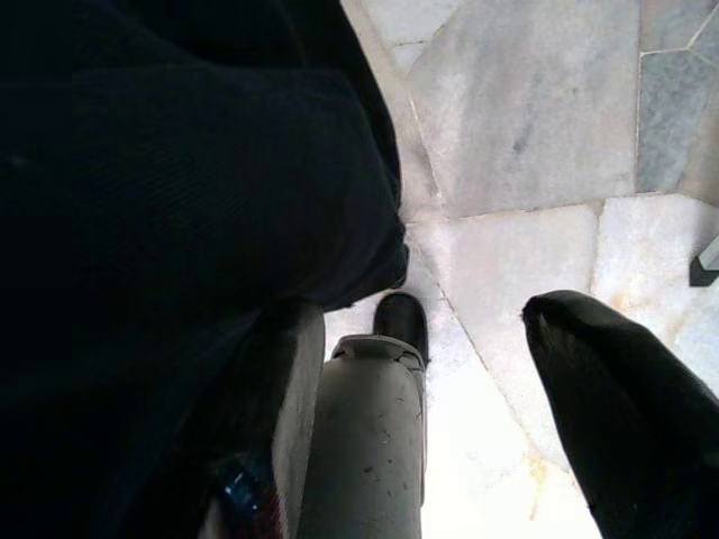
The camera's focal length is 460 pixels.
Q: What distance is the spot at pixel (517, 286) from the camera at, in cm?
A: 59.2
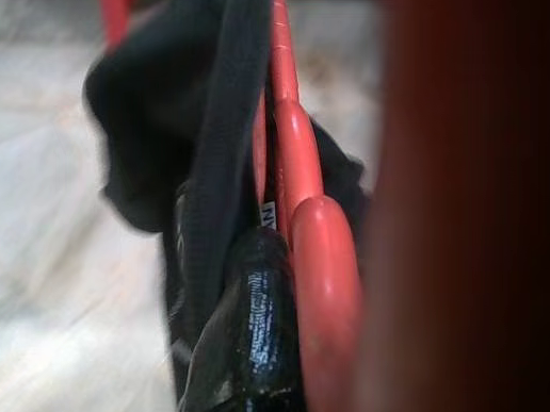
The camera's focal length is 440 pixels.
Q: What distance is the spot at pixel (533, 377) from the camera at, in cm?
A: 6.4
